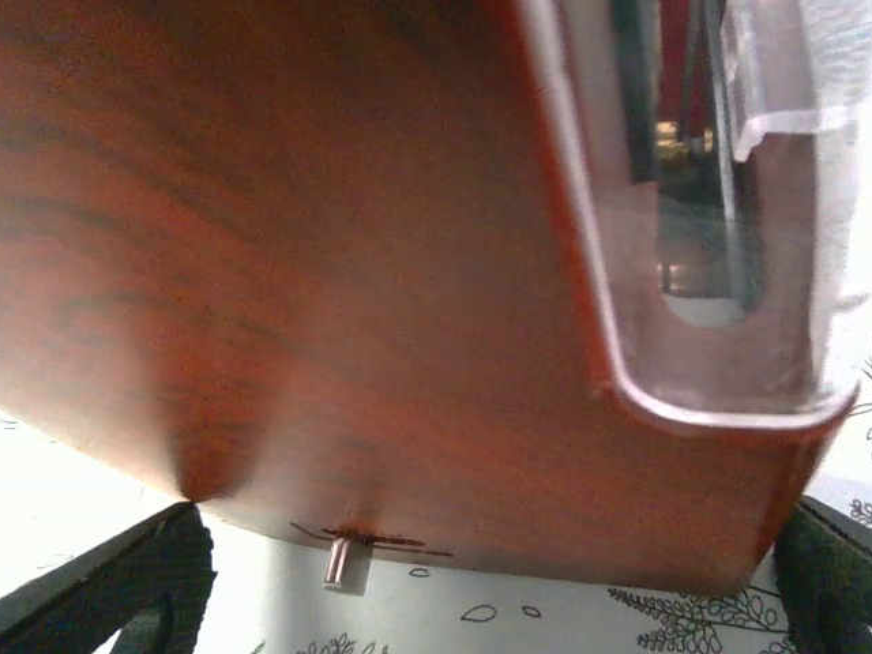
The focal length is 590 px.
In the camera on the hand, the small metal pin at [339, 559] is how much up or down from the gripper center line?
Answer: 0.008m down
Gripper needs to go left or right to reach the small metal pin at [339, 559]?
1: right 2: left
Answer: 2
What distance is the small metal pin at [339, 559] from the camera at?
1: 0.068m 2: 0.045m 3: 0.030m 4: 0.102m
Answer: 4
